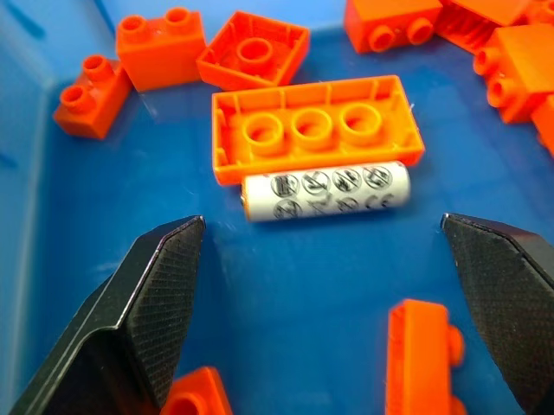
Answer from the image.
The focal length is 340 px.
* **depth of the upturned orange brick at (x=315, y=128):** 113 mm
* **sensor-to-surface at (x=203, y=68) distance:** 124 mm
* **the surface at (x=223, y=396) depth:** 87 mm
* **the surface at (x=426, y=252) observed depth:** 101 mm
